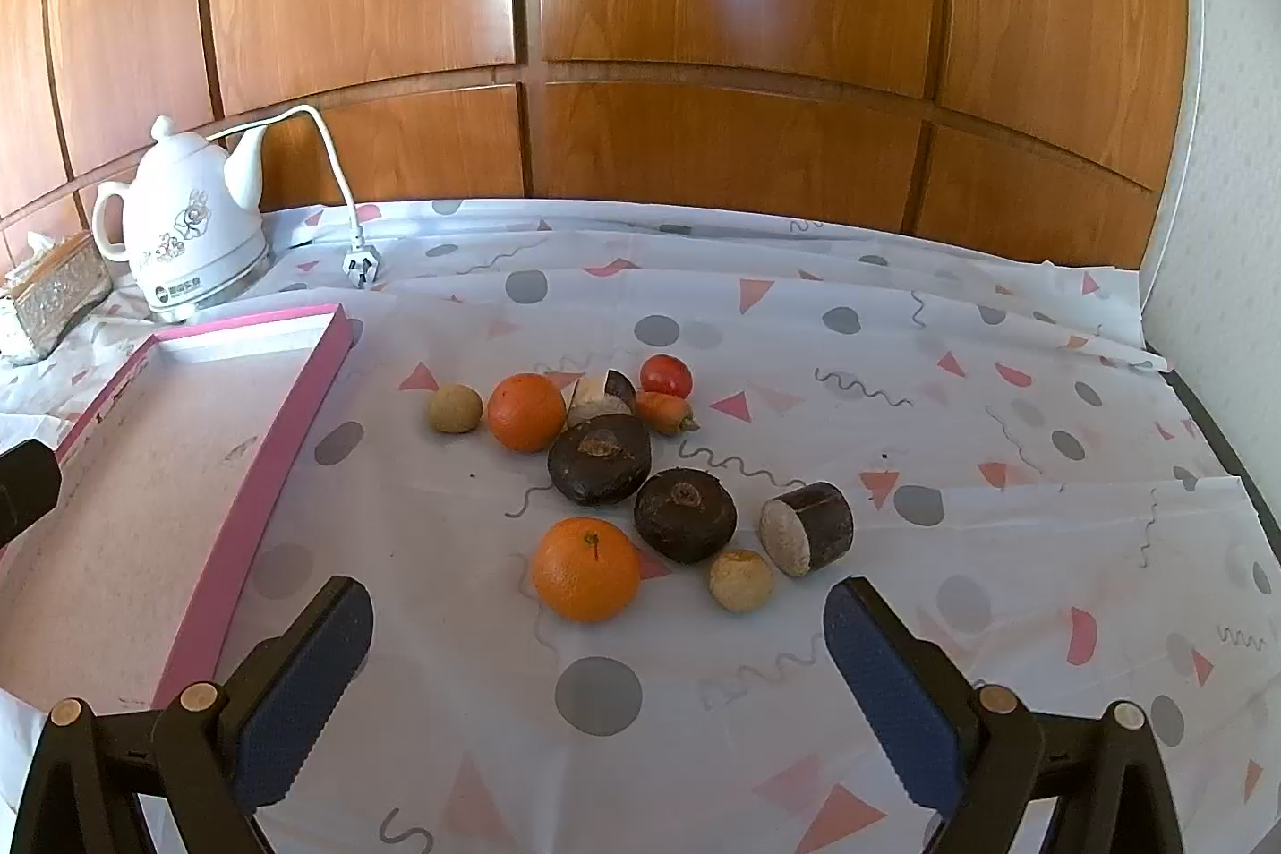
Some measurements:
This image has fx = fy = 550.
The width of the orange near x=586, y=560 is 3.9 cm.
By my estimate, the orange near x=586, y=560 is 19.2 cm from the camera.
The distance between the camera and the small tan fruit near x=740, y=576 comes out to 19.9 cm.
